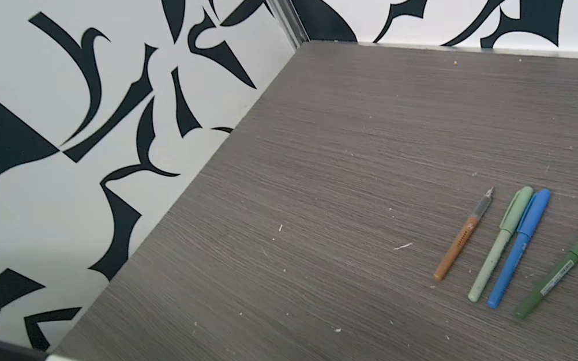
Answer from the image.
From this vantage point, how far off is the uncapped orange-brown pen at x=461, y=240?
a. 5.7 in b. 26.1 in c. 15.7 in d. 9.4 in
c
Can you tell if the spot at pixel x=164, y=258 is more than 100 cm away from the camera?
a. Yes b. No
b
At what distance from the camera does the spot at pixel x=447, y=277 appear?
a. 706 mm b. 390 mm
b
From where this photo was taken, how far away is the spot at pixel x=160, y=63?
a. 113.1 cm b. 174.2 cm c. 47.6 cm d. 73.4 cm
d
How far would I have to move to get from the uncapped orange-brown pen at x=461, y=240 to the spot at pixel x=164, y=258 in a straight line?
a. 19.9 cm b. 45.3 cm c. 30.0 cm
b
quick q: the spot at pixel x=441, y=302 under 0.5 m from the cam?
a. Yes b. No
a
